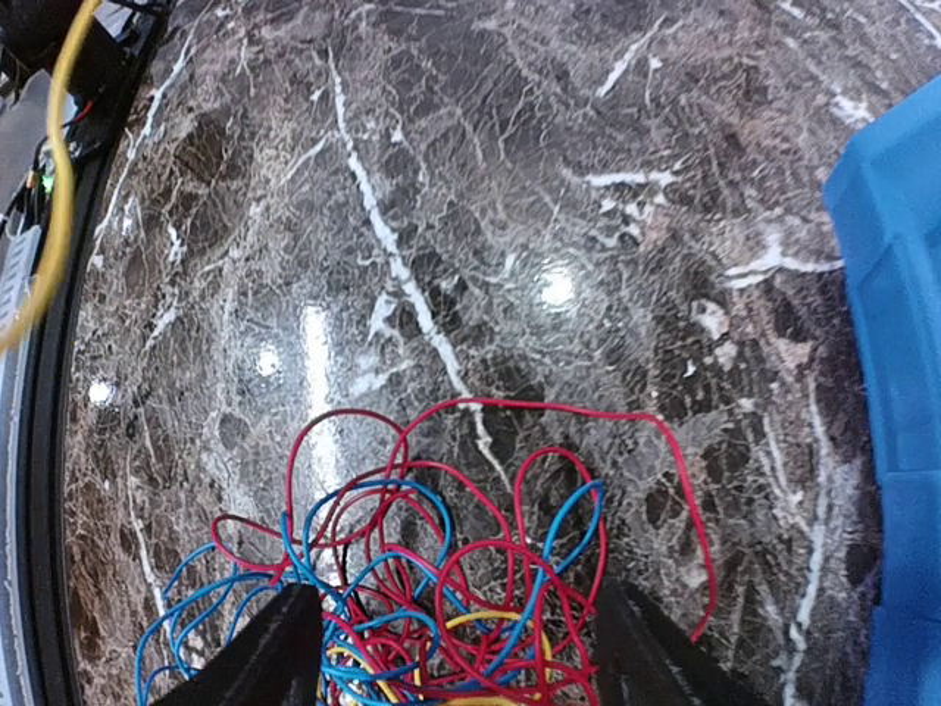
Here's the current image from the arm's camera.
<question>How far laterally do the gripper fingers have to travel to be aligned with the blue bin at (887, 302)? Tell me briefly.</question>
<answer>Around 13.5 centimeters right.</answer>
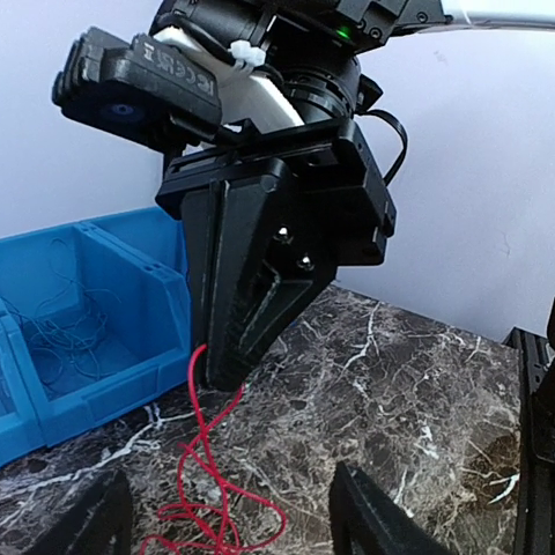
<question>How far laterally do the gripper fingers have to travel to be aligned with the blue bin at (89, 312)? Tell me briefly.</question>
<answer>Around 17.4 centimeters left.</answer>
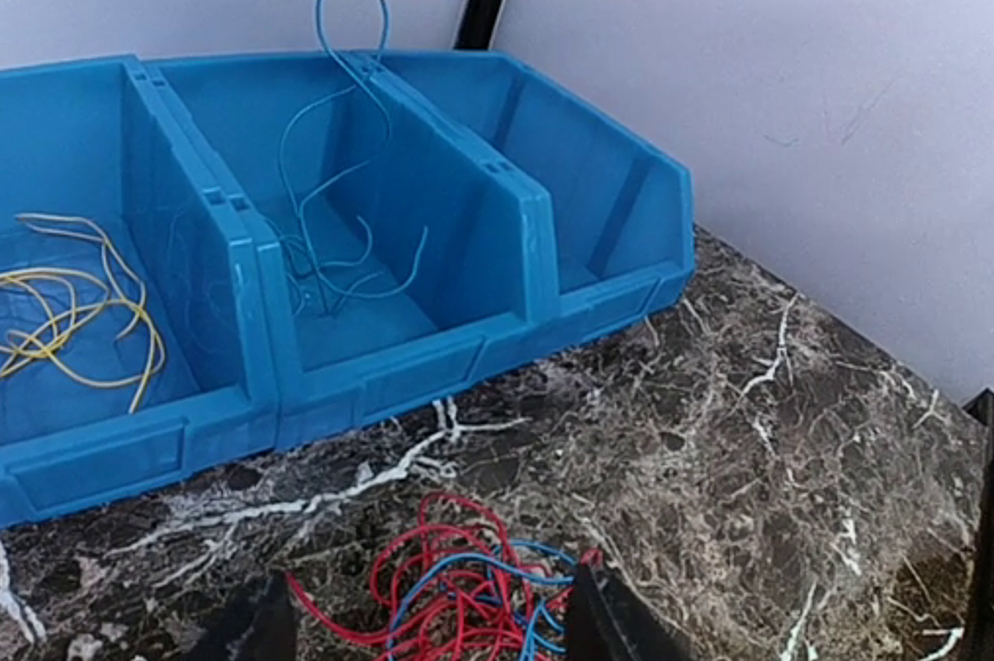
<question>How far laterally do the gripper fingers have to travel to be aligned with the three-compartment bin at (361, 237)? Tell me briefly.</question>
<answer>Around 4.3 centimeters left.</answer>
